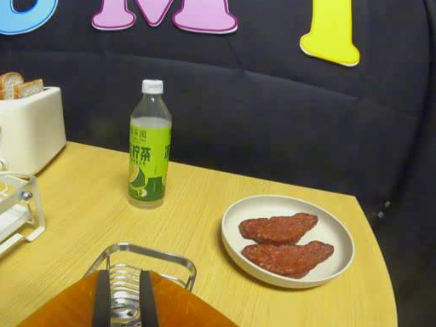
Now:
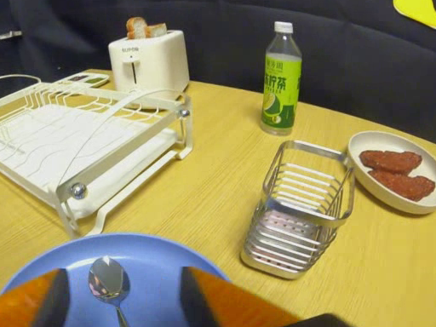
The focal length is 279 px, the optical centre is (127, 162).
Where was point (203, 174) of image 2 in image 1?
[49, 259]
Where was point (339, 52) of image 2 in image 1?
[231, 105]
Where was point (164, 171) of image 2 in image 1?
[10, 254]
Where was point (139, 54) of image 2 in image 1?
[0, 119]
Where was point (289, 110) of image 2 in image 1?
[156, 182]
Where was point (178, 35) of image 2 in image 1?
[53, 93]
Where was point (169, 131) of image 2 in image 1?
[20, 208]
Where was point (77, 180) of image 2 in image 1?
out of view
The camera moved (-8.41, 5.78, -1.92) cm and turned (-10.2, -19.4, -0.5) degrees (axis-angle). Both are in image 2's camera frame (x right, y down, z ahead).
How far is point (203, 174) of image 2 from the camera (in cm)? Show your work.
Same point in image 1: (49, 259)
Lens distortion: too large to triangulate
Estimated depth ≈ 36.4 cm
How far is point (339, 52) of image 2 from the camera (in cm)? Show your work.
Same point in image 1: (231, 105)
Lens distortion: too large to triangulate
Estimated depth ≈ 46.1 cm
